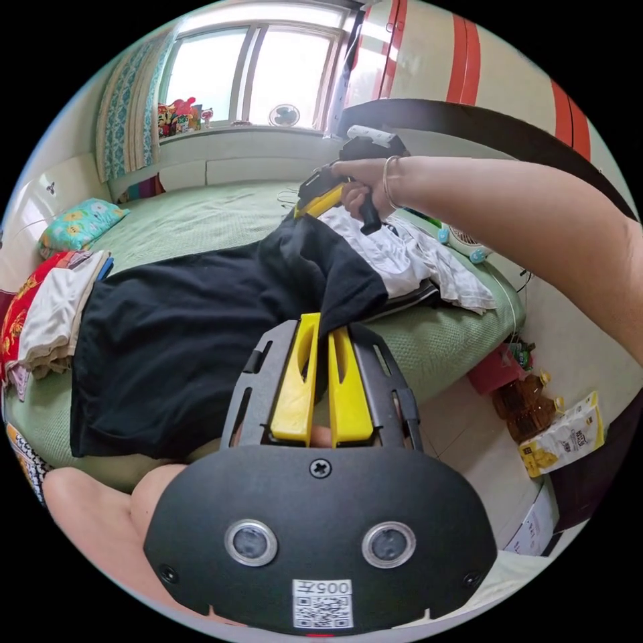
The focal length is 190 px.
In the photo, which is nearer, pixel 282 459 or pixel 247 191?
pixel 282 459

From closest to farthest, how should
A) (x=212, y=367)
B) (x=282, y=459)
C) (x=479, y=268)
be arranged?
(x=282, y=459)
(x=212, y=367)
(x=479, y=268)

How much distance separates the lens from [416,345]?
325 millimetres

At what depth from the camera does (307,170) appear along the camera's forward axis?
4.443 feet

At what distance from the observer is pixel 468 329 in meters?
0.395

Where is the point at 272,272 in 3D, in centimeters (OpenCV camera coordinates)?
(-10.7, -10.9, 37.5)

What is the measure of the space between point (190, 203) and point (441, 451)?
6.042ft

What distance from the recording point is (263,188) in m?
1.052

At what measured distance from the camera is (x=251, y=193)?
93.3 cm

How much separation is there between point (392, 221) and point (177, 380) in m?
0.661

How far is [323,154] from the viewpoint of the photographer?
1.295 m

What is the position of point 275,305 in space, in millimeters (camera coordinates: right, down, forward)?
(-85, -33, 322)

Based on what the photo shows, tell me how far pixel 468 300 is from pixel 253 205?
0.932m

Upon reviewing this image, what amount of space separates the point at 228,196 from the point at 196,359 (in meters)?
1.094

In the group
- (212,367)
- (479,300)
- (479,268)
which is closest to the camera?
(212,367)

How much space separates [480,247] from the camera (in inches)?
24.04

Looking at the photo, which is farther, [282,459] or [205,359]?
[205,359]

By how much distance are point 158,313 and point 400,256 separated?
50.2 cm

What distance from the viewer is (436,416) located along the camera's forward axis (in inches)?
31.35

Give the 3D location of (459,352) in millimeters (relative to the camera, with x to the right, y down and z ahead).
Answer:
(311, 65, 362)

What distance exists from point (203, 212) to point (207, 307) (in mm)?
649

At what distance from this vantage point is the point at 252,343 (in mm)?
273

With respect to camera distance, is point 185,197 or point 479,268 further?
point 185,197
